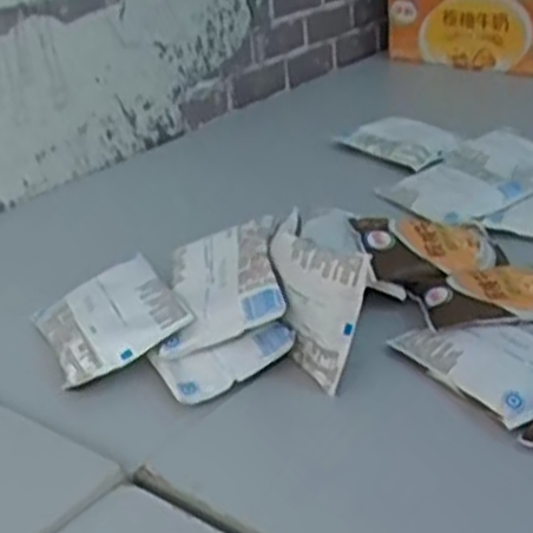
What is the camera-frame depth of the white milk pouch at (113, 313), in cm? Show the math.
Edge pixels: (62, 387), (184, 304)
True span parallel to the image plane: about 10.8 cm
Apparent span = sqrt((184 - 62)^2 + (387 - 304)^2) = 148 px
Focal length: about 890 px
Distance from the camera = focal length * true span / apparent span = 890 * 10.8 / 148 = 64.9 cm
